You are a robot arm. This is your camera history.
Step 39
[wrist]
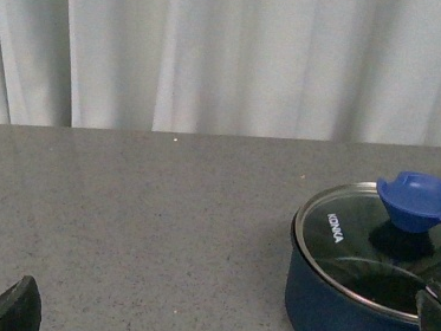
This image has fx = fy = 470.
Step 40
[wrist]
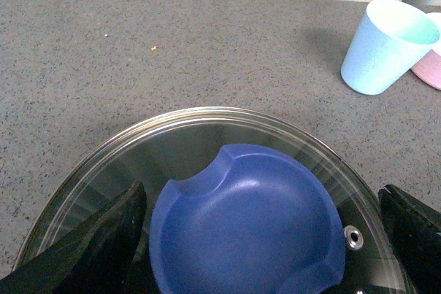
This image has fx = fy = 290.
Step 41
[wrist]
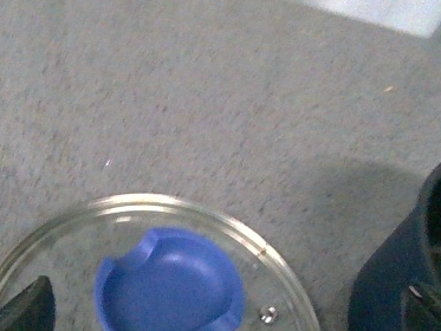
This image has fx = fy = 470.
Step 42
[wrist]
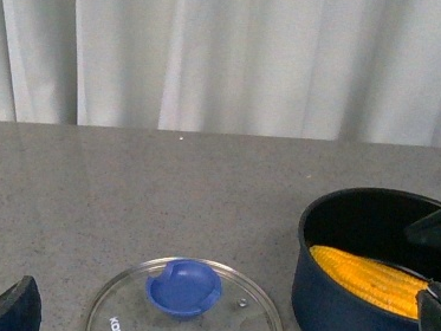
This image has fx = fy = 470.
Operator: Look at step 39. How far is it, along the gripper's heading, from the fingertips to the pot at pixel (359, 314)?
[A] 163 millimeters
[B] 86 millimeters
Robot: A
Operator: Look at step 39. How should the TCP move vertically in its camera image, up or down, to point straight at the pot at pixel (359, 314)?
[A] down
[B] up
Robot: A
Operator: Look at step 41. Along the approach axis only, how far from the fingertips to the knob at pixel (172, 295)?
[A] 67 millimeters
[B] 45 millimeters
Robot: A
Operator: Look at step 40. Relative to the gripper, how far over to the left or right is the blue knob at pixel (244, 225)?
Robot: 5 millimeters left
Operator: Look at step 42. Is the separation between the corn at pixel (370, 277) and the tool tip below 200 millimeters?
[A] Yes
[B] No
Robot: B
